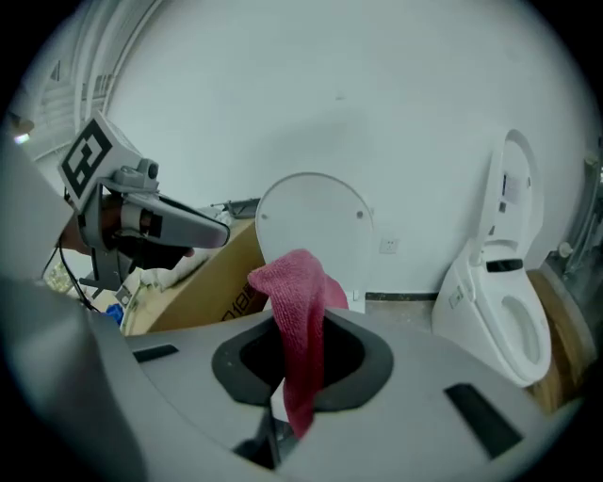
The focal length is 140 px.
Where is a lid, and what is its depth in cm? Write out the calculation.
Location: (311, 227)
Opposite edges: (259, 205), (370, 245)
Span in pixels = sqrt((370 - 259)^2 + (245 - 205)^2) = 118 px
True span: about 34.4 cm
Distance = focal length * true span / span in pixels = 140 * 34.4 / 118 = 40.8 cm
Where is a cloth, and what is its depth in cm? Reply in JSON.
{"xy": [299, 319], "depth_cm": 7.2}
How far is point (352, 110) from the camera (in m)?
0.388
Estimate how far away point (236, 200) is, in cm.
68.1
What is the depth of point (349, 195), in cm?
33.2
